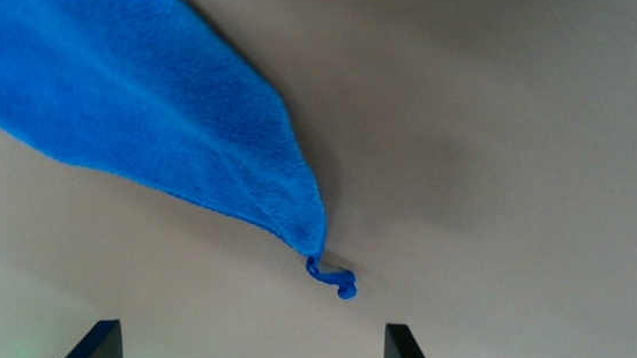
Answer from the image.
What's the left-right separation from the fingertips to the towel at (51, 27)?
(A) 9.5 centimeters right (B) 9.5 centimeters left
-> B
By how much should the gripper move forward to bring its tips level with the towel?
(A) 5.1 centimeters (B) 2.9 centimeters
-> A
Say whether I should move up or down, in my camera's view, to point at the towel.
(A) up (B) down
-> A
